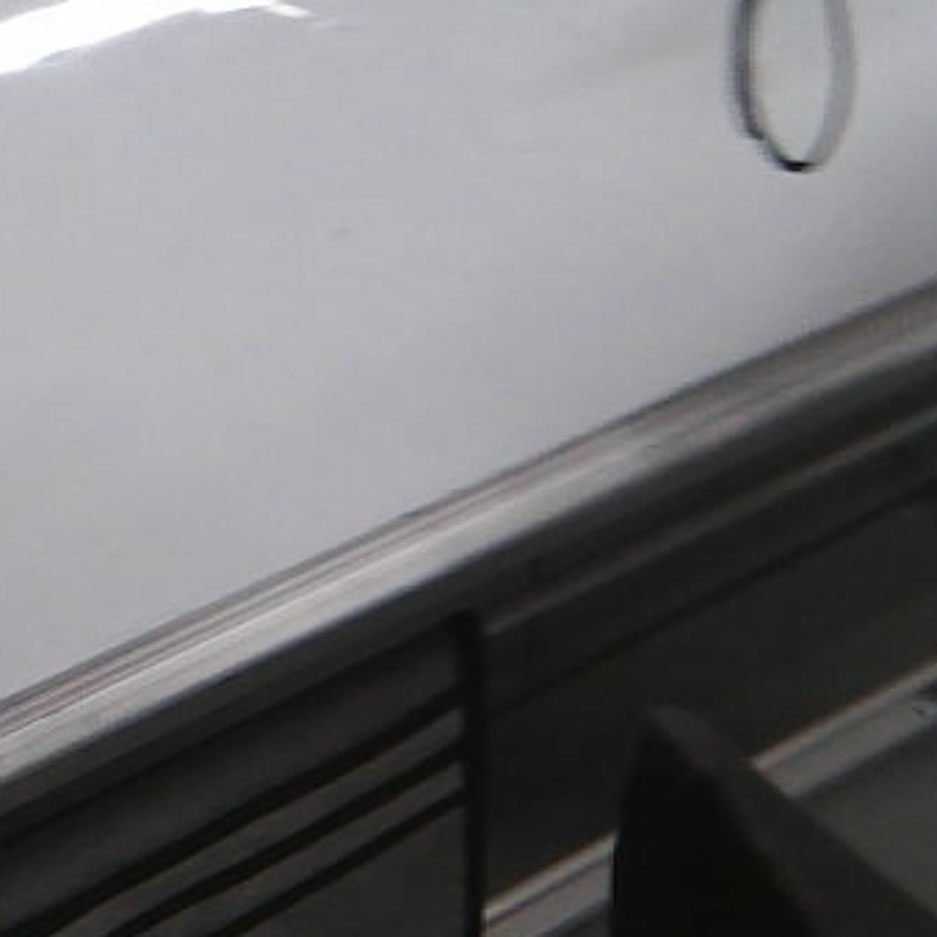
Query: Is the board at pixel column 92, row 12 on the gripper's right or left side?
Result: Left, as far as I can tell.
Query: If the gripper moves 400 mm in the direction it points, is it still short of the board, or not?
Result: No.
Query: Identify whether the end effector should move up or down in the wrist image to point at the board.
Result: Shift up, then it points at the board.
